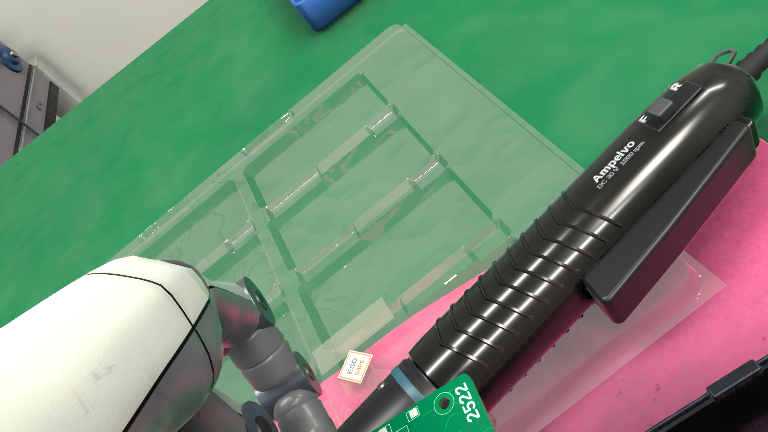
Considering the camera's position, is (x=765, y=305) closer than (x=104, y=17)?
Yes

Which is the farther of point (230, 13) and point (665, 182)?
point (230, 13)

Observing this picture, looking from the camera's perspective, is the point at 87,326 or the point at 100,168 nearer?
the point at 87,326

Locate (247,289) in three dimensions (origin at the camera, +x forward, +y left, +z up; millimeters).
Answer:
(180, 36, -19)

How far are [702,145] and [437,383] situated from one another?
0.126 metres

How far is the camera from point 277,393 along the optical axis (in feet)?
0.611

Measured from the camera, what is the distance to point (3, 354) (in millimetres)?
95

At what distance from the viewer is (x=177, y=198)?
49.6 centimetres

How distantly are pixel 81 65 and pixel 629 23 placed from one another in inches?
50.48

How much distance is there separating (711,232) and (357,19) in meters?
0.323

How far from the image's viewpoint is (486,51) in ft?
1.333

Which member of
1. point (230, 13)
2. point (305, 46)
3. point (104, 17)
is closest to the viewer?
point (305, 46)

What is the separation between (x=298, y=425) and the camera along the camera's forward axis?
18.1 centimetres

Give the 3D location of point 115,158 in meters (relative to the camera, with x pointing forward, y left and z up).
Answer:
(0.589, 0.230, 0.049)

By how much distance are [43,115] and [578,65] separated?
1.095 m

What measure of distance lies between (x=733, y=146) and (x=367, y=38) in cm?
29.9

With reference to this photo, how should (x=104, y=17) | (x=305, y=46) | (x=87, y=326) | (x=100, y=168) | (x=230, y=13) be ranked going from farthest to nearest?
1. (x=104, y=17)
2. (x=230, y=13)
3. (x=100, y=168)
4. (x=305, y=46)
5. (x=87, y=326)

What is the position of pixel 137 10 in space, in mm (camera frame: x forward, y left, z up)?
(1355, 486, 405)

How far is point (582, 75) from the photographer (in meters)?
0.353

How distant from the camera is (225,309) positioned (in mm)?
153

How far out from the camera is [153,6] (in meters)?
1.360

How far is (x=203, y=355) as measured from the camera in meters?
0.122

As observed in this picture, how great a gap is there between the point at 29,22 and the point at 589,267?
135.9 cm
